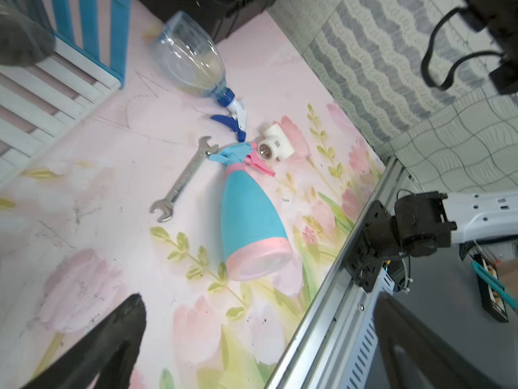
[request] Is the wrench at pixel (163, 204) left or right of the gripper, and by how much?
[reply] left by 0.126 metres
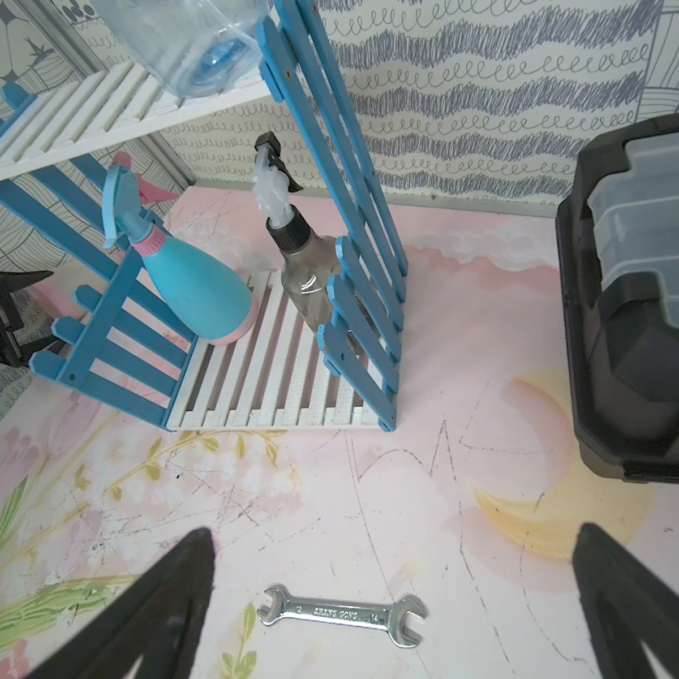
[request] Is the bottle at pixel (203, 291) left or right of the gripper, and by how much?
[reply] left by 0.214 metres
